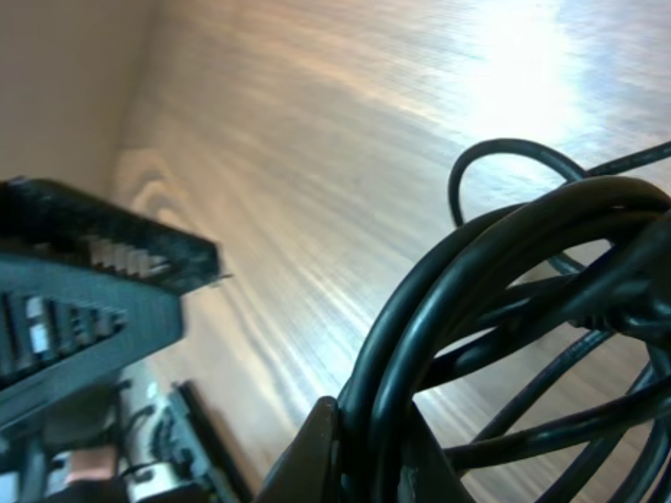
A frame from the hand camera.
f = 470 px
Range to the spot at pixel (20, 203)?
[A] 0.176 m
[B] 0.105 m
[A] 0.176 m
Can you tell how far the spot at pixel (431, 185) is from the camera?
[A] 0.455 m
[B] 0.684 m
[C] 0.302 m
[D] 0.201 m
[C] 0.302 m
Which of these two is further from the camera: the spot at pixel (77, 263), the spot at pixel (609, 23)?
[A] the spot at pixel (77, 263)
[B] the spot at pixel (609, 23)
[B] the spot at pixel (609, 23)
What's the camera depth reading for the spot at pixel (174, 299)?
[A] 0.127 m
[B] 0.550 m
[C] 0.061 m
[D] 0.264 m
[A] 0.127 m
